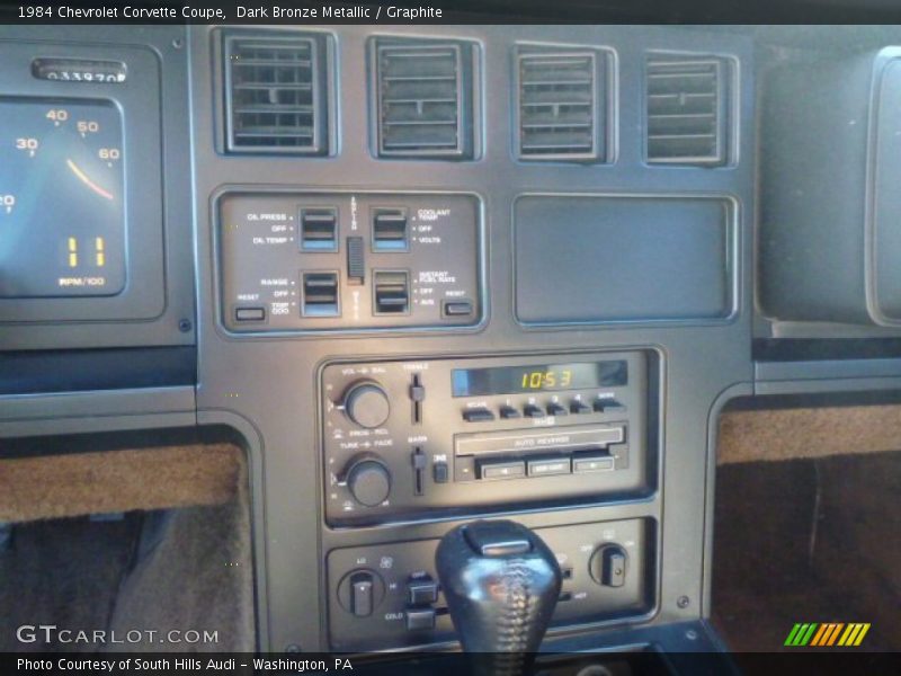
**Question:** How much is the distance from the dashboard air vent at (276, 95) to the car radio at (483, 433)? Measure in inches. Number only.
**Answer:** 9.7

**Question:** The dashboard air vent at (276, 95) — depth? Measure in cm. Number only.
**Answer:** 77.4

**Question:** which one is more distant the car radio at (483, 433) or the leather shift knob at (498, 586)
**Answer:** car radio

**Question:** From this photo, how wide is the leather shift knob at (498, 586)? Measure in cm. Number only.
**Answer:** 6.4

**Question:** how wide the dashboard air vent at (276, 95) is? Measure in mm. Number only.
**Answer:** 72

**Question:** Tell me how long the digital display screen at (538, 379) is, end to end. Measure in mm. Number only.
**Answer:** 111

